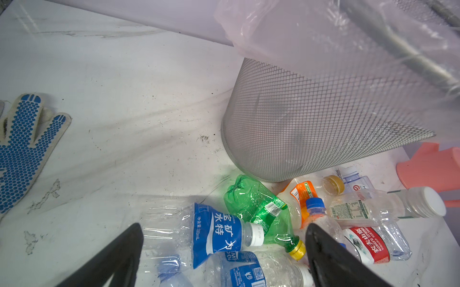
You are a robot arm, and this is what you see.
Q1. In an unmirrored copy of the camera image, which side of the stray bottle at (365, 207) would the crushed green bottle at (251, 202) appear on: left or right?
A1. Left.

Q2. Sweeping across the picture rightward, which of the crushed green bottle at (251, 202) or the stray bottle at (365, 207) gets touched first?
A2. The crushed green bottle.

